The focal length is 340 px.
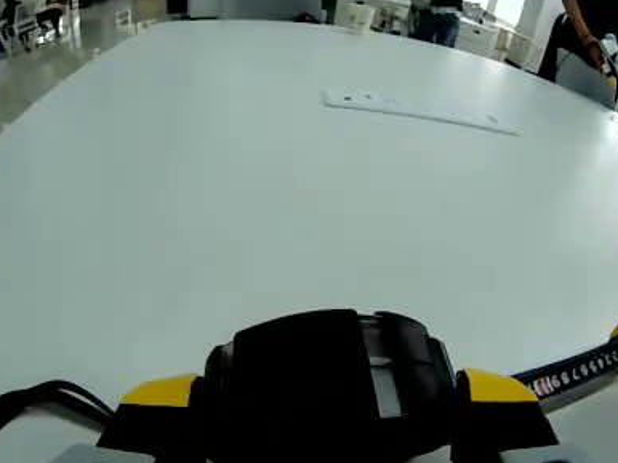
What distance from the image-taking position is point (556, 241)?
26.2 centimetres

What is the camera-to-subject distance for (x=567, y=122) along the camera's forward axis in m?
0.576

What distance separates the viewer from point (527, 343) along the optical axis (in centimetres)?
18.3

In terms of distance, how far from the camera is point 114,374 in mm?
149

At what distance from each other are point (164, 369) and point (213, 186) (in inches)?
6.11

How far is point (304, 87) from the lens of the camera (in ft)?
1.465

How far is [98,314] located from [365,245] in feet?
0.607

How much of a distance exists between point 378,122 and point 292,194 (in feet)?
0.596

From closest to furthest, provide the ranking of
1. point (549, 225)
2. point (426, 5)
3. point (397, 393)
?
point (397, 393) < point (549, 225) < point (426, 5)

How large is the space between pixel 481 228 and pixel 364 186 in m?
0.109

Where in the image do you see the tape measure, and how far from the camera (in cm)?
(329, 406), 7.4 cm

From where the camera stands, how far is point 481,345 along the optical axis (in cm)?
18.3

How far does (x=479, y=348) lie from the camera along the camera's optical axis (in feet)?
0.594

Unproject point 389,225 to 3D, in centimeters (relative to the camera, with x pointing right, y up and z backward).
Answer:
(6.2, 0.5, -25.5)

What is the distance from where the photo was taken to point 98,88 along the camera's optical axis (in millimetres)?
419

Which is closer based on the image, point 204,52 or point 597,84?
point 204,52

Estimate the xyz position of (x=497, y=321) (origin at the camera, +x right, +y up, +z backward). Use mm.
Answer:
(125, -61, -196)

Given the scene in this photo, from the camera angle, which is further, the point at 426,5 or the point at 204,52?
the point at 426,5
